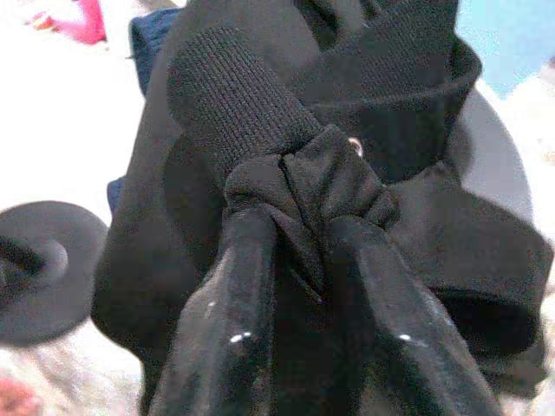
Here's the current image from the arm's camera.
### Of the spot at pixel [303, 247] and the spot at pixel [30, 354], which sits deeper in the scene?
The spot at pixel [30, 354].

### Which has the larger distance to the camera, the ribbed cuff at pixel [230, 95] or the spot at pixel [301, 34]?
The spot at pixel [301, 34].

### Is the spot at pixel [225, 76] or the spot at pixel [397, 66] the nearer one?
The spot at pixel [225, 76].

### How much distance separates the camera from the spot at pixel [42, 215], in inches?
28.7 inches.

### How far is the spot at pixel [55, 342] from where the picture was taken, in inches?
25.2 inches.

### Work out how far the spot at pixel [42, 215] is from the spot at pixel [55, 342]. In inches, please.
10.3 inches.

